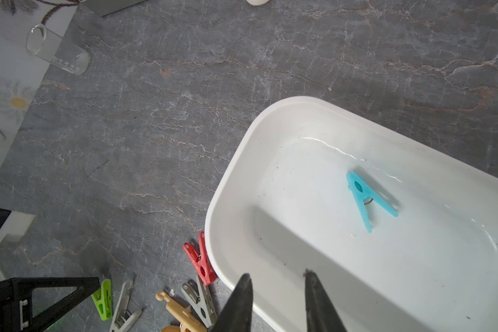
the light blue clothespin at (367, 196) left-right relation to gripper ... right
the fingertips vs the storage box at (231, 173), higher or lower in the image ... lower
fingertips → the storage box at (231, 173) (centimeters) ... 10.3
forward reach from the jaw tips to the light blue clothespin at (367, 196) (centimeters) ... 10.0
